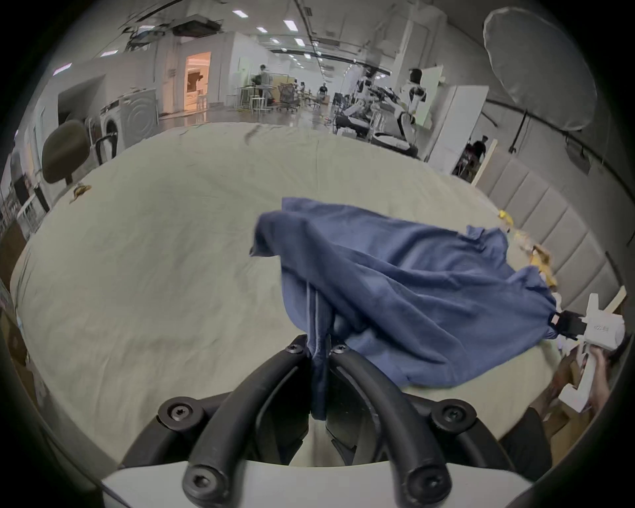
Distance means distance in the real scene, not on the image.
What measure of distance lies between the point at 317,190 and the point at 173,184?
295 millimetres

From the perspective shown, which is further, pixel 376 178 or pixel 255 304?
pixel 376 178

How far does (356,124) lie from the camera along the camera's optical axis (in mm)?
3066

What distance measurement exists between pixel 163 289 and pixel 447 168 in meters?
3.30

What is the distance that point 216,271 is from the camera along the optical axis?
18.9 centimetres

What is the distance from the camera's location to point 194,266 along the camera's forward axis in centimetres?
18.7

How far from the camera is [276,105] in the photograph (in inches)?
178.40

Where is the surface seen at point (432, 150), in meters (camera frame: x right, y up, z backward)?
(2.097, 1.912, -2.691)

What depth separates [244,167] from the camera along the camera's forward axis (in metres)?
0.36

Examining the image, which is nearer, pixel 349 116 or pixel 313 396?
pixel 313 396

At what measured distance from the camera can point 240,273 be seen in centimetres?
19.5

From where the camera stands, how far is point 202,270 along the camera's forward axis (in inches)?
7.32

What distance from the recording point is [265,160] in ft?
1.33

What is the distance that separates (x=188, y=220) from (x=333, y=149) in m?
0.52

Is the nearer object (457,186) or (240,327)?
(240,327)

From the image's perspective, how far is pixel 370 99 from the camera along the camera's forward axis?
265.1cm

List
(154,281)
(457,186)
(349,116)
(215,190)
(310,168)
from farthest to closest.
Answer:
(349,116), (457,186), (310,168), (215,190), (154,281)

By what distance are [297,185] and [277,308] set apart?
249mm

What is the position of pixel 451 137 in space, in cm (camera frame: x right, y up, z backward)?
(211.2, 185.8, -209.3)

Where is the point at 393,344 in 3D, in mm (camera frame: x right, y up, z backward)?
(70, -82, -152)

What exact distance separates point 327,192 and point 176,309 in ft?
1.01

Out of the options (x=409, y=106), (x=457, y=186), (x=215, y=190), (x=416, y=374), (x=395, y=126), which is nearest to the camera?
(x=416, y=374)

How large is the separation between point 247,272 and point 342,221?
0.518ft
